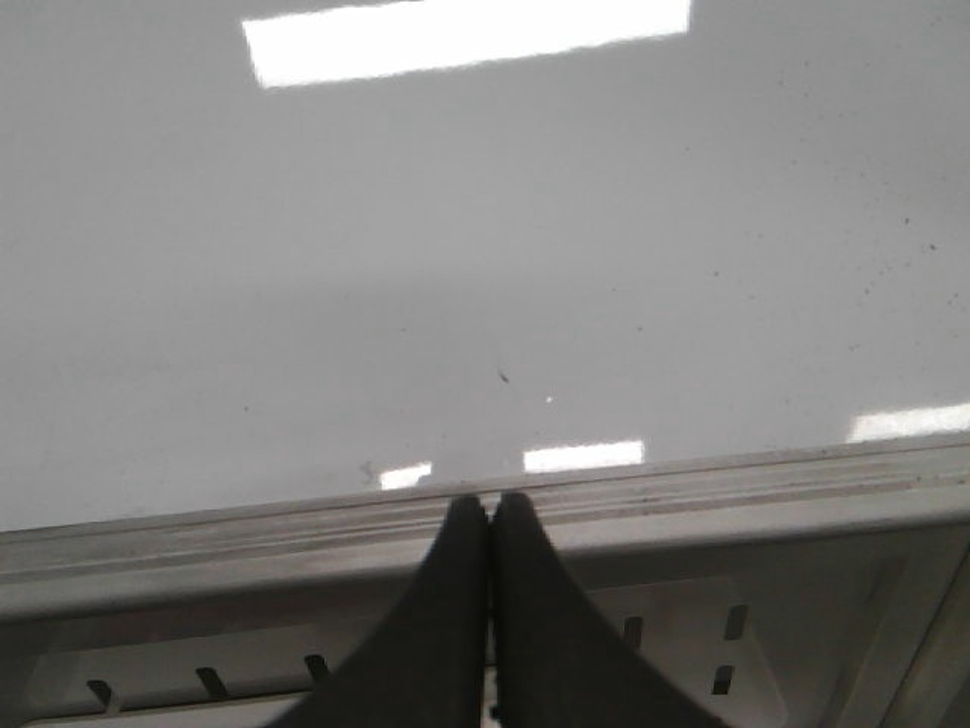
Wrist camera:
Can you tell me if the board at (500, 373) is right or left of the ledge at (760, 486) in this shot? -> left
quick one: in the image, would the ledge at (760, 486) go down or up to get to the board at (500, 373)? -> up
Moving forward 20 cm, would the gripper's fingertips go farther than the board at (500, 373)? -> yes
